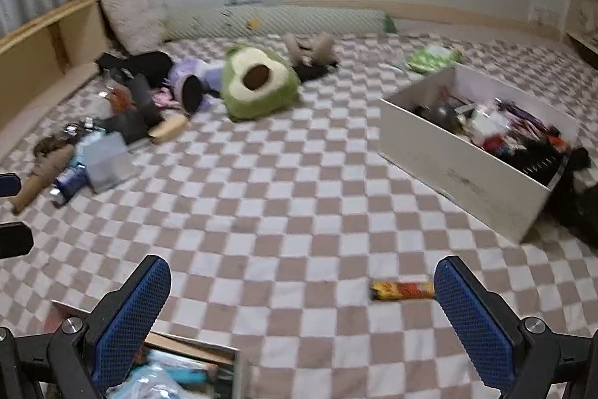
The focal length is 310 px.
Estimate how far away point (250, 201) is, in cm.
49.2
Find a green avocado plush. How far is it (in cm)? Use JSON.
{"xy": [260, 84], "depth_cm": 64.3}
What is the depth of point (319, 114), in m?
0.675
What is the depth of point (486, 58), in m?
0.870
